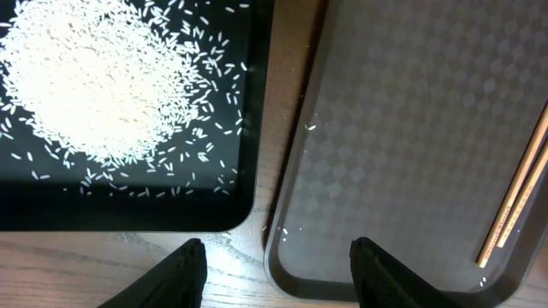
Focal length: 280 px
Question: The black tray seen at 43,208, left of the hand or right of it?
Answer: Left

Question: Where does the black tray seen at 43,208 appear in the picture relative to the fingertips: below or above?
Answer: Above

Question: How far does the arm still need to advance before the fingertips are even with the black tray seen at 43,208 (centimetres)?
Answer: 9.2 centimetres

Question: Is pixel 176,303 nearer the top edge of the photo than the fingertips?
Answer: No

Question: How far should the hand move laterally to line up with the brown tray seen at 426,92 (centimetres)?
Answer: 13.5 centimetres right

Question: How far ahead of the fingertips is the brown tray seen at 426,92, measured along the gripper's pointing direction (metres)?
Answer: 0.175 metres

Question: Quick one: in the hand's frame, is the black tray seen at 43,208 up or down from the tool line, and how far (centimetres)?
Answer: 5.1 centimetres down

